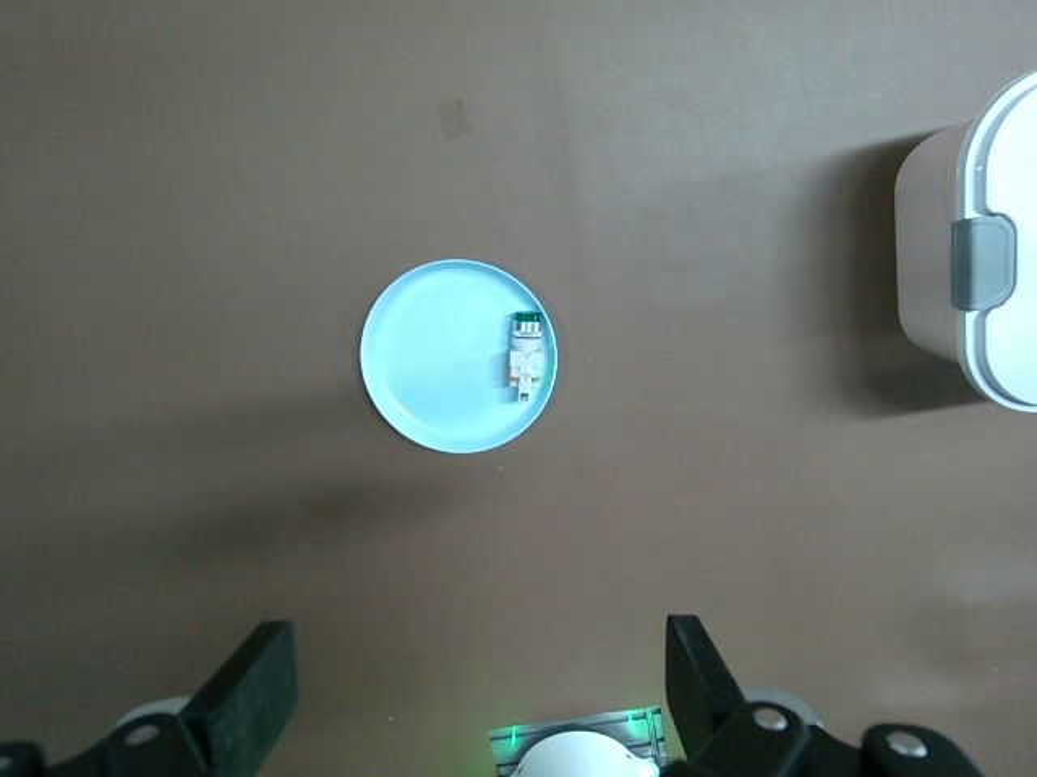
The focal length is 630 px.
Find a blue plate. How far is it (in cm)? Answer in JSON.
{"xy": [438, 331], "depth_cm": 59.6}
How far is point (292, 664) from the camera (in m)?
0.151
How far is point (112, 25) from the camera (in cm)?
53.7
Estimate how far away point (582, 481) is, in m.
0.635
